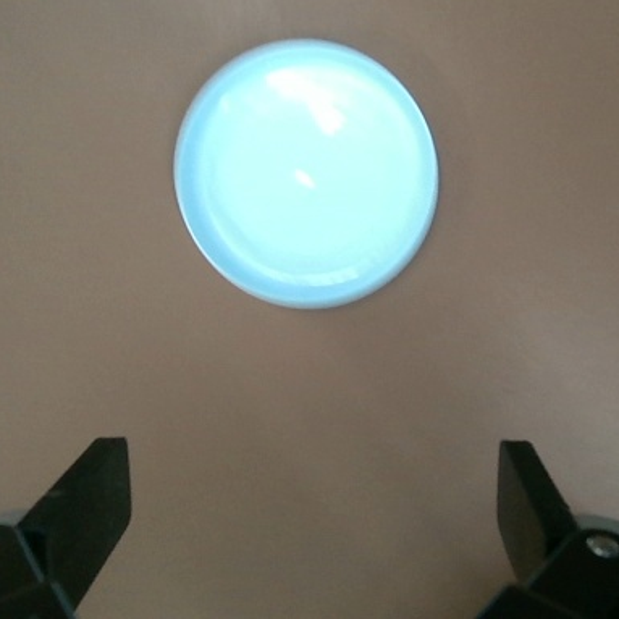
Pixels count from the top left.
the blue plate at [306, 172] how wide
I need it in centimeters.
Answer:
18.8
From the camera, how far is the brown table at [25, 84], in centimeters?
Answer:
45.7
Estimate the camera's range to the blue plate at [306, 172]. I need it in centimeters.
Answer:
45.7
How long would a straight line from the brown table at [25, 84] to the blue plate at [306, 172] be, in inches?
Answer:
8.5
